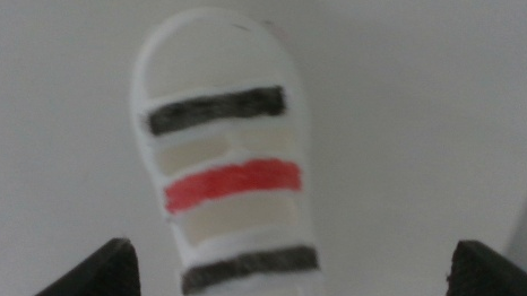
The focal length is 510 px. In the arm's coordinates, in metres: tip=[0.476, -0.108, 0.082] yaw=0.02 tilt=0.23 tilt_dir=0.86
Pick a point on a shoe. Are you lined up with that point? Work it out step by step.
Shoe: pixel (225, 196)
Where the gripper would land: (270, 233)
Gap right in the image ≈ -0.013 m
Gap up in the image ≈ 0.011 m
Image right, in the arm's axes = (cos(yaw), sin(yaw)) = (cos(0.02), sin(0.02)) = (1.000, 0.020)
Image up, in the arm's axes = (-sin(yaw), cos(yaw)) = (-0.020, 1.000)
Move = gap right × image right + gap up × image up = -0.013 × (1.000, 0.020) + 0.011 × (-0.020, 1.000) = (-0.013, 0.011) m
Goal = tip + move = (0.476, -0.108) + (-0.013, 0.011) = (0.463, -0.097) m
Distance to move = √((-0.013)² + 0.011²) = 0.017 m
Lined up (within 0.02 m)? 0.017 < 0.02, so yes
